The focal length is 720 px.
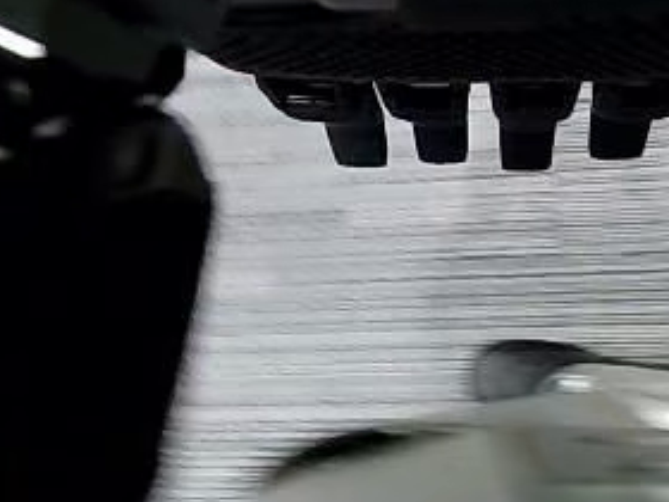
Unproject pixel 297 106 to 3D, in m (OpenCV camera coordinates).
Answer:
(-0.005, -0.024, 0.123)

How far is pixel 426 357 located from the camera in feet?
1.997

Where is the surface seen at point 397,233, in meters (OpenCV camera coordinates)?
(0.055, -0.016, 0.631)

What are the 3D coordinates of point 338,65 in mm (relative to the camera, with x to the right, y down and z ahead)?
(1, -16, 66)

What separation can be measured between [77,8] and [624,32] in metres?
0.039

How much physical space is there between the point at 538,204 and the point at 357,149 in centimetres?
45.3

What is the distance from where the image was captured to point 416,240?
2.046 ft

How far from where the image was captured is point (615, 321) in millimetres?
554

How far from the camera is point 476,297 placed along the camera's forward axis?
0.598 metres

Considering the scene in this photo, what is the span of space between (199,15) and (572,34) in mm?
28

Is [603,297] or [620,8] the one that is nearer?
[620,8]

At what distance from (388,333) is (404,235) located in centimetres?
8.6

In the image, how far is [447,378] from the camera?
23.64 inches

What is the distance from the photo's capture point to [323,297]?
2.135 ft

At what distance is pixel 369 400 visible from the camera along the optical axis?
624 millimetres

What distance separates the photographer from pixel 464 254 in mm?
606

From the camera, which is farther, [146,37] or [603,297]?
[603,297]

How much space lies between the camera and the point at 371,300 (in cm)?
63.3

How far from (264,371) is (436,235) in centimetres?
19.8

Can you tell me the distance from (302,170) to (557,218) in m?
0.234
